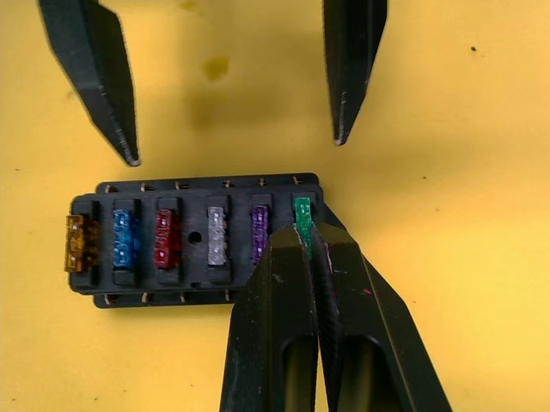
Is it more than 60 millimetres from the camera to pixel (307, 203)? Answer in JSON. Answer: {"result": true}
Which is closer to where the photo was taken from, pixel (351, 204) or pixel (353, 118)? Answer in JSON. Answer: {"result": "pixel (353, 118)"}
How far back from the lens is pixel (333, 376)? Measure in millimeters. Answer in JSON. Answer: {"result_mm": 64}
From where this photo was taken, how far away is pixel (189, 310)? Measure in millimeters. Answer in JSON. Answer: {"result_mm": 138}
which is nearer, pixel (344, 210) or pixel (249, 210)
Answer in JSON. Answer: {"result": "pixel (249, 210)"}
